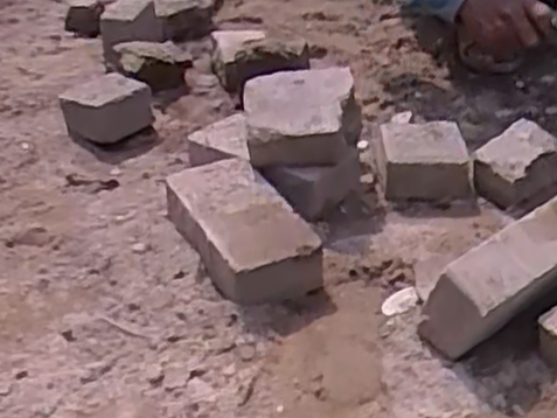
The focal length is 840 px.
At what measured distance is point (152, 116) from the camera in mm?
1187

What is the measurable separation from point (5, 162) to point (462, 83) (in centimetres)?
67.9

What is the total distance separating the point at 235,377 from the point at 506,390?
25.2 cm

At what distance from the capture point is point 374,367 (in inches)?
32.11

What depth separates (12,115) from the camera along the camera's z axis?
126.4 centimetres

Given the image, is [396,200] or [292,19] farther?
[292,19]

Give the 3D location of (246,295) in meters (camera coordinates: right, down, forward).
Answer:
(-0.032, 0.087, 0.859)

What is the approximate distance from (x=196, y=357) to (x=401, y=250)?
0.284m

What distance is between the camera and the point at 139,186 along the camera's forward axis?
1072mm

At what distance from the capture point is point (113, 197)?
105.4 cm

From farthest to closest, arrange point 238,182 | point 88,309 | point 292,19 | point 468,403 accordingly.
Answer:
1. point 292,19
2. point 238,182
3. point 88,309
4. point 468,403

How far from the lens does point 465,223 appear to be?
39.16 inches

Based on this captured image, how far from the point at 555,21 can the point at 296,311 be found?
19.74 inches

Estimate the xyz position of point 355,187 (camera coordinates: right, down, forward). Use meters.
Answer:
(0.096, -0.027, 1.041)

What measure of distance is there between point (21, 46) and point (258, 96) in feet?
2.111

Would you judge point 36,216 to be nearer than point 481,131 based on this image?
Yes

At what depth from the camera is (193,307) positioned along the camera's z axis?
0.879m

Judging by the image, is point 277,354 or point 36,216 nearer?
point 277,354

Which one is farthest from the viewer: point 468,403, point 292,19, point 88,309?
point 292,19

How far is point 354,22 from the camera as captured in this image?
1447mm

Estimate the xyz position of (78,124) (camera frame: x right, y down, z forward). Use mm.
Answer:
(-280, -119, 1186)

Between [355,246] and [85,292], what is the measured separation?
0.993ft

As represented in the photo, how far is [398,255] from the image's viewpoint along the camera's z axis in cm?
96.5
